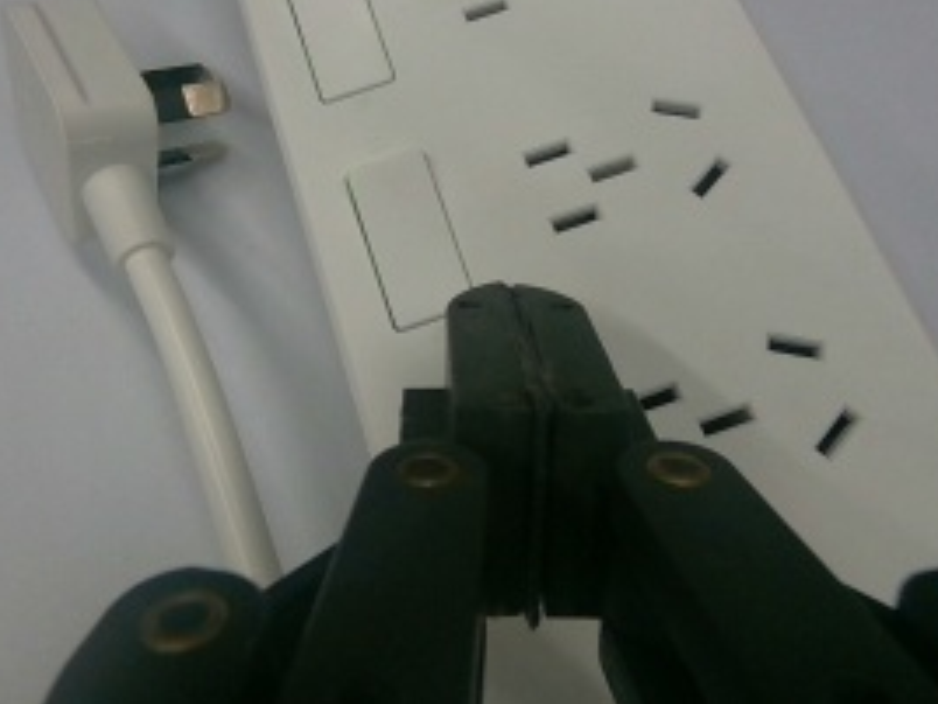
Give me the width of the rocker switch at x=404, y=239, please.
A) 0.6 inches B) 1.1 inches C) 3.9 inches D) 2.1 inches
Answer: A)
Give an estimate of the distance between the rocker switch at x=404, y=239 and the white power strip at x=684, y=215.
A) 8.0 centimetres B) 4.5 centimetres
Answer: B)
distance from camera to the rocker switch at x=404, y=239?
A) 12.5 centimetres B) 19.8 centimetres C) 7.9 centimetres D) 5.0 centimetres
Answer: A)
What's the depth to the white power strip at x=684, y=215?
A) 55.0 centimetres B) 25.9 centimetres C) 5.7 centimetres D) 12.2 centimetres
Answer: D)
